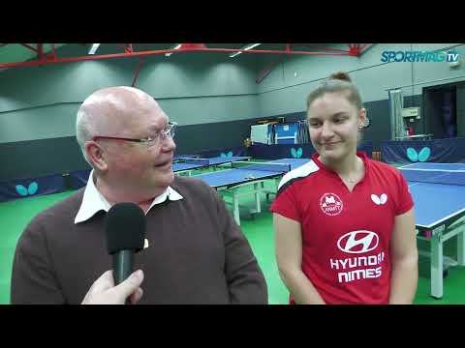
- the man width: 46 cm
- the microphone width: 7 cm
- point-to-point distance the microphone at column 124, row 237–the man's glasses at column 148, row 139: 25 cm
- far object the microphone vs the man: the man
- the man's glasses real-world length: 18 cm
